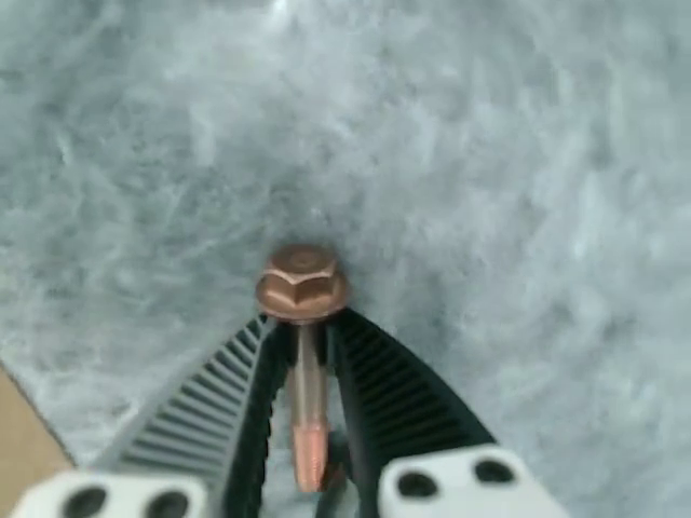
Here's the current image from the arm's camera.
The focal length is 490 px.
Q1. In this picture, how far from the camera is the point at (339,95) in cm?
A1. 9

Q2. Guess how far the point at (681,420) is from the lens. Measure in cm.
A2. 13

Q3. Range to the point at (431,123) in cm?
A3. 9

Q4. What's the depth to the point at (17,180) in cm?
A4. 10

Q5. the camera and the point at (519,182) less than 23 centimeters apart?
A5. Yes.

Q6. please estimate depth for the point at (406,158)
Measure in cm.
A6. 10

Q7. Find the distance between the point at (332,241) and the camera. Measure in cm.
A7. 10

